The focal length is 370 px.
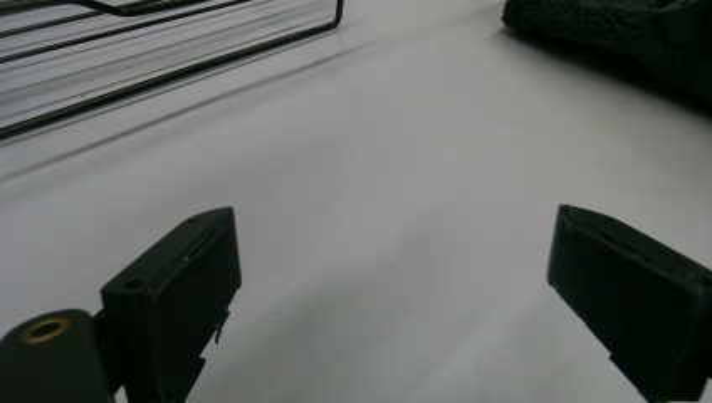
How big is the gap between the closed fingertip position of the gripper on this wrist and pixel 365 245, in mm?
39

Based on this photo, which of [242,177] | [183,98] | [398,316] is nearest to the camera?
[398,316]

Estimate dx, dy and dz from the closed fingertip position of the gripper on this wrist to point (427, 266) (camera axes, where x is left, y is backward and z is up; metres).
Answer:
(-0.019, -0.034, -0.019)

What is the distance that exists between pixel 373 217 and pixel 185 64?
0.470ft

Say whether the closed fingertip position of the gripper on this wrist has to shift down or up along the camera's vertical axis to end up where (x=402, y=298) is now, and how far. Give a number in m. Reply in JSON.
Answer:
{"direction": "down", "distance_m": 0.029}

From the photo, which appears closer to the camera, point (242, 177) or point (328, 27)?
point (242, 177)

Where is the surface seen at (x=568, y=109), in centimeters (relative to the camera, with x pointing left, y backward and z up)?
(-12.5, -21.3, 5.4)

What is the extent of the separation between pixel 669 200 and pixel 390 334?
158mm

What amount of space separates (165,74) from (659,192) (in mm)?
266

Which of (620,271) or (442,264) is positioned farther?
(442,264)

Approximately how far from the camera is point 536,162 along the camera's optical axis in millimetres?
187

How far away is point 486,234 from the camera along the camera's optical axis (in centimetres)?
15.9

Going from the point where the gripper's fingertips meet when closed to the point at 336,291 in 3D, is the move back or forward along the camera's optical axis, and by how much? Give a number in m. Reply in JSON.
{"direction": "forward", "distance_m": 0.025}

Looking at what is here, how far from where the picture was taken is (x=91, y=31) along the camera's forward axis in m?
0.217

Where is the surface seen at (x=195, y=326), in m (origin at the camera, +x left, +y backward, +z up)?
(0.032, -0.072, -0.025)

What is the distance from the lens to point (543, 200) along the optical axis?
0.565 ft

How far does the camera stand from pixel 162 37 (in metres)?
0.219

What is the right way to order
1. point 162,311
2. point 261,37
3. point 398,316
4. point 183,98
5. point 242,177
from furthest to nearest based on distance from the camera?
point 261,37
point 183,98
point 242,177
point 398,316
point 162,311

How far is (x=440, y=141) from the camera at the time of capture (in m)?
0.189

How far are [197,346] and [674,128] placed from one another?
0.268 m

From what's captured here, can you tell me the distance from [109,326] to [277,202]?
0.101 metres

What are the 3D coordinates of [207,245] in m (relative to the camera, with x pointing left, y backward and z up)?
(0.031, -0.077, -0.009)

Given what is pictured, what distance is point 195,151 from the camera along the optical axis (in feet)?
0.562

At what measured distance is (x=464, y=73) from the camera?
8.86 inches

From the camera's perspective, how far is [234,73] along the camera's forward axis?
0.206 meters

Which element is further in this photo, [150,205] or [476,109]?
[476,109]

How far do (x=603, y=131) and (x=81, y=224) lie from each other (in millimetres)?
262
